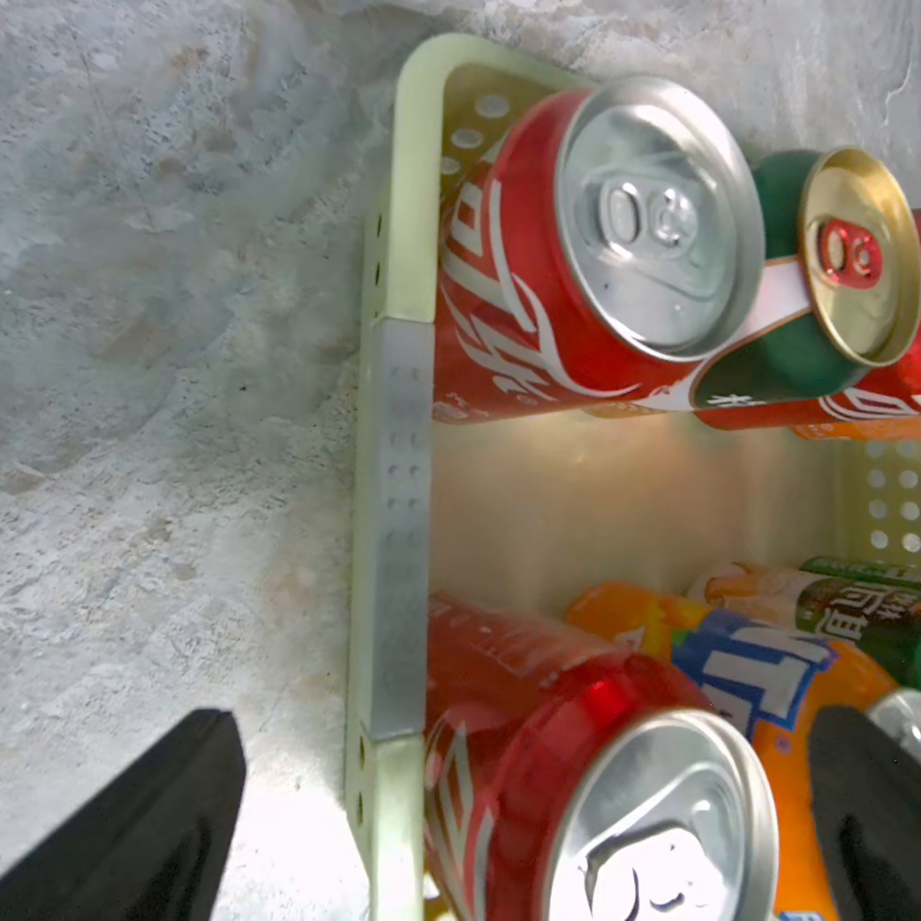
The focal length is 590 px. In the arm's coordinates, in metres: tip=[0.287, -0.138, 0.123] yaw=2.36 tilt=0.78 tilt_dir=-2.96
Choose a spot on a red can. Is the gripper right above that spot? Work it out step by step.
Red can: at (613, 788)
Where the gripper would land: (348, 614)
Offset right in the picture: about 0.018 m
Offset up in the picture: about -0.011 m
Picture right, in the arm's axes = (cos(yaw), sin(yaw)) = (cos(2.36), sin(2.36)) = (-0.710, 0.704)
Picture up, in the arm's axes = (-sin(yaw), cos(yaw)) = (-0.704, -0.710)
Move = offset right * picture right + offset up * picture up = 0.018 * (-0.710, 0.704) + (-0.011) * (-0.704, -0.710) = (-0.005, 0.020) m
Target = tip + move = (0.287, -0.138) + (-0.005, 0.020) = (0.282, -0.118) m
Length of the move = sqrt((-0.005)^2 + 0.020^2) = 0.021 m
Lined up (within 0.02 m)? 0.021 >= 0.02, so no
